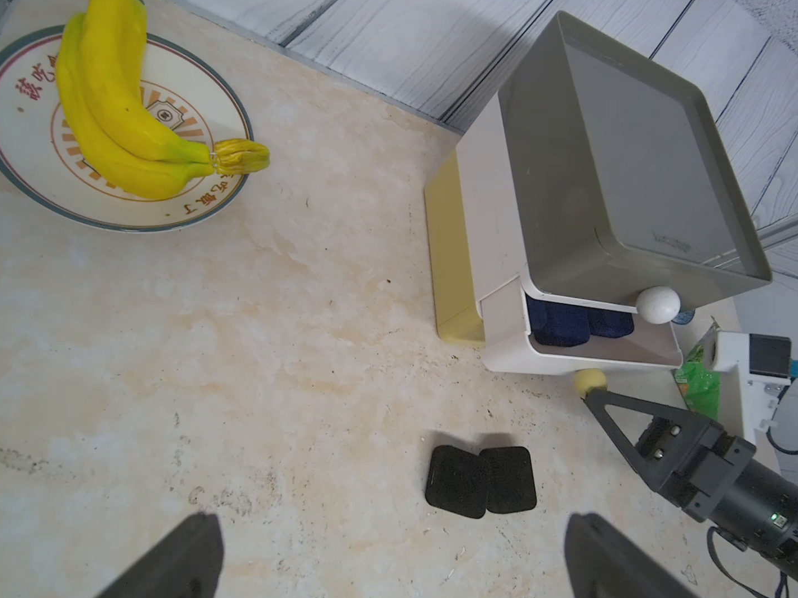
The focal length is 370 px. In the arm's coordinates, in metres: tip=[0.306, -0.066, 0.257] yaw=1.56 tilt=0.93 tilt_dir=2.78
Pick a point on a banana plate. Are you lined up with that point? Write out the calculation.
Banana plate: pixel (6, 148)
Spot straight below the gripper: (255, 487)
Gap right in the image ≈ -0.213 m
Gap up in the image ≈ 0.226 m
Image right, in the arm's axes = (cos(yaw), sin(yaw)) = (cos(1.56), sin(1.56)) = (0.011, 1.000)
Image up, in the arm's axes = (-sin(yaw), cos(yaw)) = (-1.000, 0.011)
Move = gap right * image right + gap up * image up = -0.213 * (0.011, 1.000) + 0.226 * (-1.000, 0.011) = (-0.228, -0.211) m
Target = tip + move = (0.306, -0.066) + (-0.228, -0.211) = (0.078, -0.277) m
Distance to move = sqrt((-0.228)^2 + (-0.211)^2) = 0.311 m
Lined up (within 0.02 m)? 0.311 >= 0.02, so no
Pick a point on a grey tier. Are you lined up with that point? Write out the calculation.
Grey tier: pixel (635, 161)
Spot straight below the gripper: (255, 487)
Gap right in the image ≈ 0.222 m
Gap up in the image ≈ 0.214 m
Image right, in the arm's axes = (cos(yaw), sin(yaw)) = (cos(1.56), sin(1.56)) = (0.011, 1.000)
Image up, in the arm's axes = (-sin(yaw), cos(yaw)) = (-1.000, 0.011)
Move = gap right * image right + gap up * image up = 0.222 * (0.011, 1.000) + 0.214 * (-1.000, 0.011) = (-0.212, 0.224) m
Target = tip + move = (0.306, -0.066) + (-0.212, 0.224) = (0.094, 0.158) m
Distance to move = sqrt((-0.212)^2 + 0.224^2) = 0.308 m
Lined up (within 0.02 m)? 0.308 >= 0.02, so no
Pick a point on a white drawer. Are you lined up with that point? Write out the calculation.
White drawer: pixel (588, 356)
Spot straight below the gripper: (255, 487)
Gap right in the image ≈ 0.266 m
Gap up in the image ≈ 0.102 m
Image right, in the arm's axes = (cos(yaw), sin(yaw)) = (cos(1.56), sin(1.56)) = (0.011, 1.000)
Image up, in the arm's axes = (-sin(yaw), cos(yaw)) = (-1.000, 0.011)
Move = gap right * image right + gap up * image up = 0.266 * (0.011, 1.000) + 0.102 * (-1.000, 0.011) = (-0.099, 0.267) m
Target = tip + move = (0.306, -0.066) + (-0.099, 0.267) = (0.207, 0.201) m
Distance to move = sqrt((-0.099)^2 + 0.267^2) = 0.285 m
Lined up (within 0.02 m)? 0.285 >= 0.02, so no
